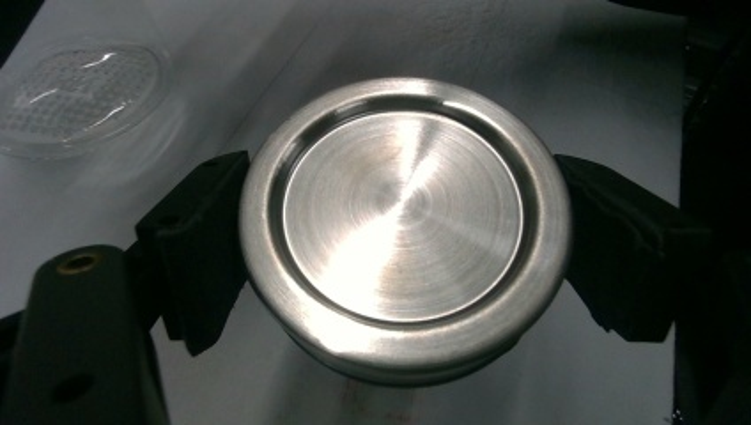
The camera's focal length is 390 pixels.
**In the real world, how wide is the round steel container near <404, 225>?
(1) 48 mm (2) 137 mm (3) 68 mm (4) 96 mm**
(3) 68 mm

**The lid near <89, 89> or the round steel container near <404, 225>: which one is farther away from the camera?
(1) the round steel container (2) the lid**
(2) the lid

